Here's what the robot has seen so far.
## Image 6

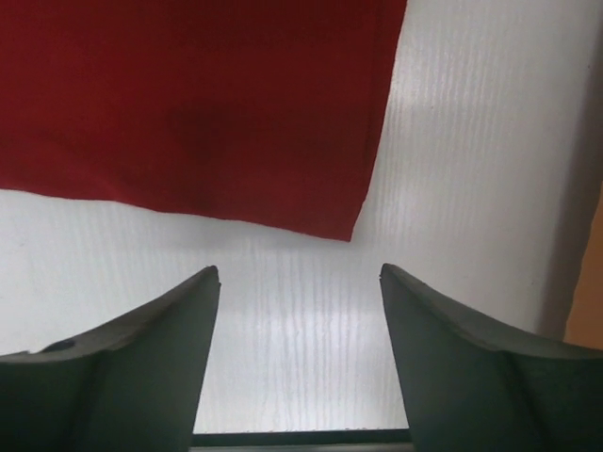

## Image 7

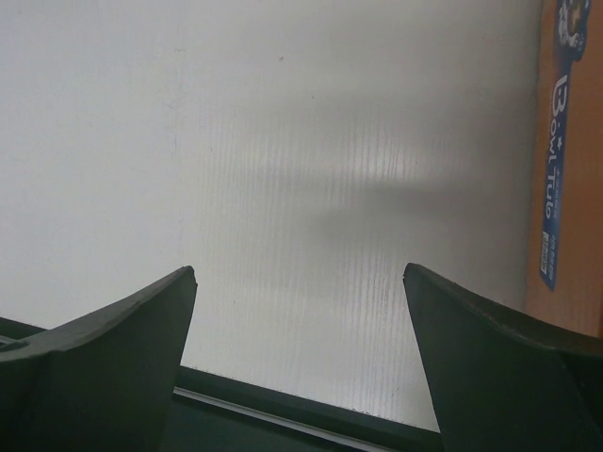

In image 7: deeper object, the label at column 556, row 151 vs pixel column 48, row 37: pixel column 48, row 37
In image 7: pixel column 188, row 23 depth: 27.2cm
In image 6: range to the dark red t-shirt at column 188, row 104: 14.6cm
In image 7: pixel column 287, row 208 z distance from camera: 27.2cm
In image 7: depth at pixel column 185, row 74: 28.0cm
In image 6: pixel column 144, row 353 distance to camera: 7.9cm
